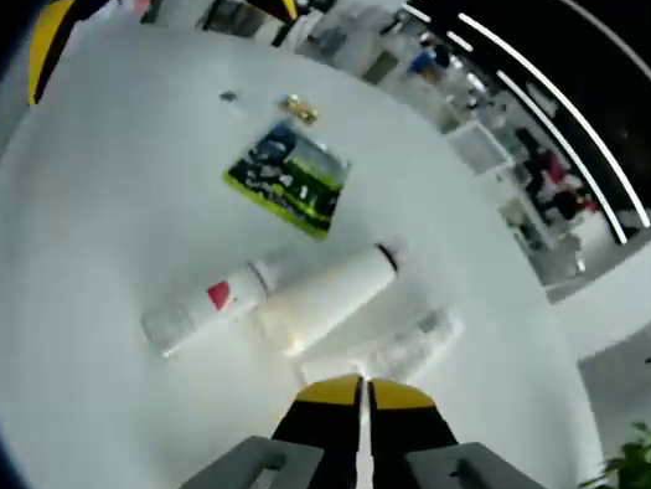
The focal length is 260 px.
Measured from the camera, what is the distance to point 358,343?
0.211m

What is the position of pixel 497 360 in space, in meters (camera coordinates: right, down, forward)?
(0.249, 0.171, 0.299)

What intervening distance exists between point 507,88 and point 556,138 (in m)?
1.277

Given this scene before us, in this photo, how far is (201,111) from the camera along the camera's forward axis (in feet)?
0.866

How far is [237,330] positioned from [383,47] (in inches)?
139.78

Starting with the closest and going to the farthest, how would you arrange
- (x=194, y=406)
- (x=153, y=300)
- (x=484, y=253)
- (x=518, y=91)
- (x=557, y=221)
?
(x=194, y=406), (x=153, y=300), (x=484, y=253), (x=557, y=221), (x=518, y=91)

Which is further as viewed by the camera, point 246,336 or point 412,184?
point 412,184

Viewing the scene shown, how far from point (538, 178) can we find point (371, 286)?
4359mm

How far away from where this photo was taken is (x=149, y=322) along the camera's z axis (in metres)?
0.122

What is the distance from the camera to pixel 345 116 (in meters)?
0.464

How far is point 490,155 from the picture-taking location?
4.654 feet

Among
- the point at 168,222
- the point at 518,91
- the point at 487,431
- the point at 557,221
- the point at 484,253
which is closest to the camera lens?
the point at 168,222

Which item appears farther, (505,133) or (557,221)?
(505,133)

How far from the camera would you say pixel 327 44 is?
3.025 m

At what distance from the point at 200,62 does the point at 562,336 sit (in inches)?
46.90

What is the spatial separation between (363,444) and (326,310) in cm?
10.9

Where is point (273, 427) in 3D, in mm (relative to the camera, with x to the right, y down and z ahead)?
(-38, 117, 139)

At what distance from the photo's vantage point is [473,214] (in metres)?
0.573

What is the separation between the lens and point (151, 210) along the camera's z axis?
0.582 feet

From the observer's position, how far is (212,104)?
0.920ft

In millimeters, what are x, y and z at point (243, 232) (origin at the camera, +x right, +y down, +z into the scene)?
(-69, -10, 215)

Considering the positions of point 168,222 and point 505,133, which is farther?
point 505,133

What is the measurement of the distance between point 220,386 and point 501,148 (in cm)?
181.5
